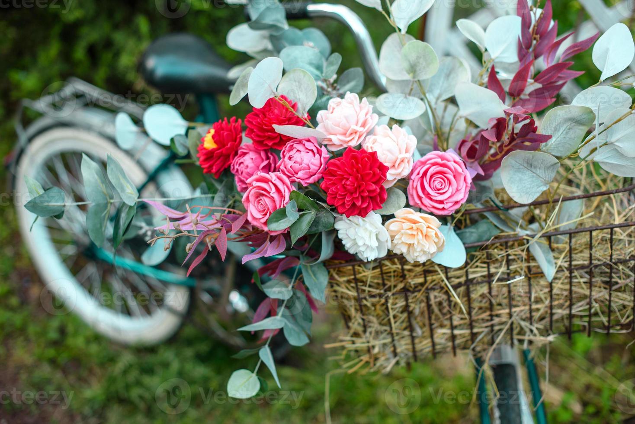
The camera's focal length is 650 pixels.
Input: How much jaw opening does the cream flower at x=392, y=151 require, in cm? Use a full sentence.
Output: The physical width of the cream flower at x=392, y=151 comes out to 6.6 centimetres.
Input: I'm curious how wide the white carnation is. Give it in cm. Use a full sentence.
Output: A gripper closing on the white carnation needs an opening of about 5.4 centimetres.
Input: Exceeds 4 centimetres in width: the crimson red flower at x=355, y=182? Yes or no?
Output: Yes
